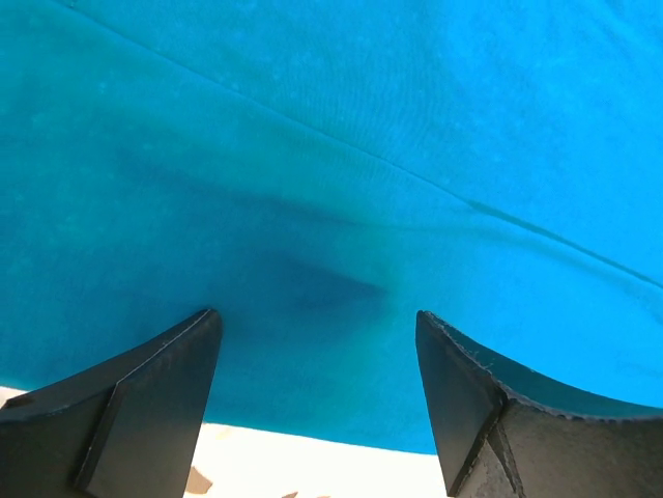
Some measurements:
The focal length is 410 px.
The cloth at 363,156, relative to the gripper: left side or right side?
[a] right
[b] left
a
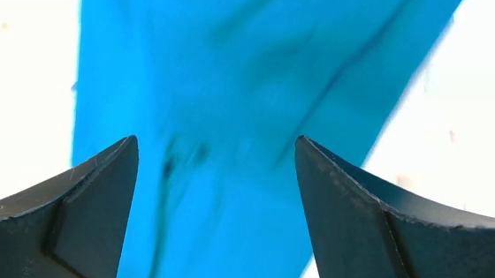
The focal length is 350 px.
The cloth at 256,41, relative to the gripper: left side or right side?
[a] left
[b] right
b
